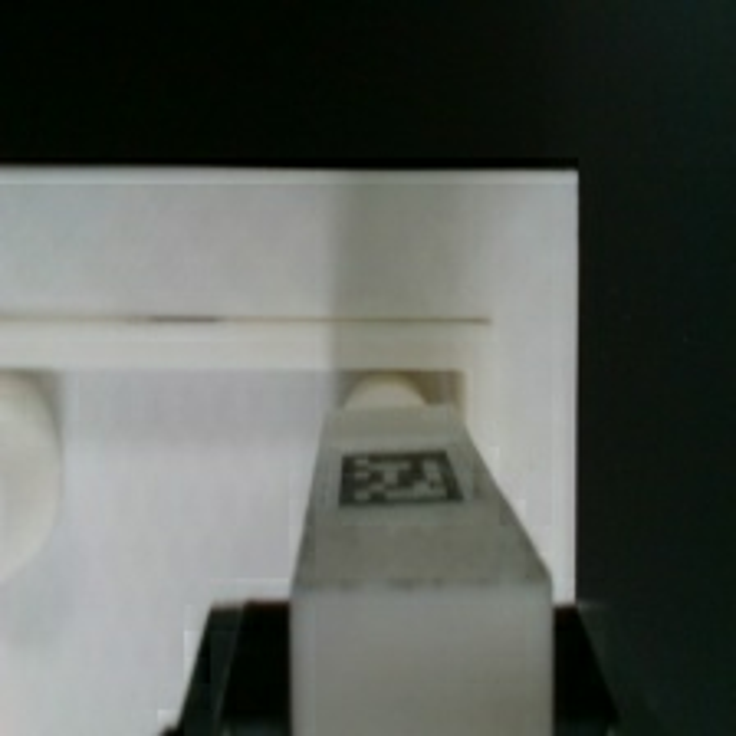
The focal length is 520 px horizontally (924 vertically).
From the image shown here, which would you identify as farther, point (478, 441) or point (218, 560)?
point (218, 560)

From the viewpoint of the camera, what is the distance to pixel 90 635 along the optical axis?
157 millimetres

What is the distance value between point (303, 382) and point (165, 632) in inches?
2.35

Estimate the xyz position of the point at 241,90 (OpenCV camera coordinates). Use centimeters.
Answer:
(-3.9, -4.5, 15.2)

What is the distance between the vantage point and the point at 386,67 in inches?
5.96

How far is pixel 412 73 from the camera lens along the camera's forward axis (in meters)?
0.151

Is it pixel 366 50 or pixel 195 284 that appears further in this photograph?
pixel 366 50

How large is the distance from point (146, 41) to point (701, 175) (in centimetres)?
16.3

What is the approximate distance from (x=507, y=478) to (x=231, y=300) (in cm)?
7.2

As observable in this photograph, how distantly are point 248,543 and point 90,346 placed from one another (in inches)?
2.09

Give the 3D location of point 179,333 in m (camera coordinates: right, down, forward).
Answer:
(-0.048, -0.004, 0.129)

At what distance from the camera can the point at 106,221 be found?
0.128 m

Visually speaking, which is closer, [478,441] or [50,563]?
[478,441]

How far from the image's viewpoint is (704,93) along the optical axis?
15.0 centimetres

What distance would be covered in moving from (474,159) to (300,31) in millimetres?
55

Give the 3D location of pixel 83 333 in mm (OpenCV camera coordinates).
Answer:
(-72, -4, 129)

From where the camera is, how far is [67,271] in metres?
0.129

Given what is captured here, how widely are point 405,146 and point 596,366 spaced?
6.7 cm

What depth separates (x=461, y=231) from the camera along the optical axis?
0.127 m

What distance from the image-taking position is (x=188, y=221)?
0.418 ft

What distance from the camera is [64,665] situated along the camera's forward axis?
0.517 ft
